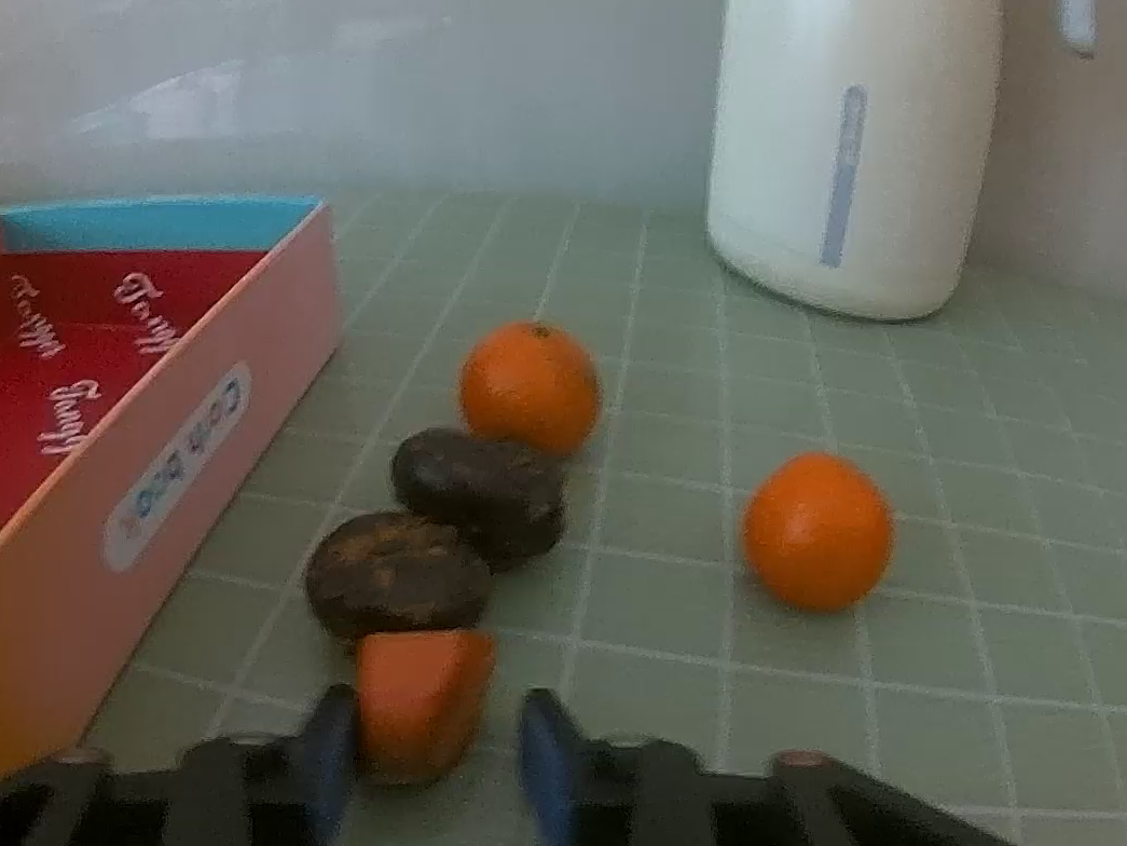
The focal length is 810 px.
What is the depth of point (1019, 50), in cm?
29.5
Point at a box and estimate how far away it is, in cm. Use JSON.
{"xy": [91, 374], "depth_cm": 29.1}
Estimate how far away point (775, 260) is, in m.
0.313
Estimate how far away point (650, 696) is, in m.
0.175
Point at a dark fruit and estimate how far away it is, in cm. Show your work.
Location: (498, 491)
Edges: (412, 436), (558, 537)
Apparent size = sqrt((558 - 412)^2 + (537 - 436)^2) = 178 px
True size: about 4.3 cm
Depth = focal length * true size / apparent size = 810 * 4.3 / 178 = 19.6 cm
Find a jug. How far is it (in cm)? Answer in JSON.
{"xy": [864, 28], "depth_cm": 23.7}
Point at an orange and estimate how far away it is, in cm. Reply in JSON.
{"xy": [815, 530], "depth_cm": 17.5}
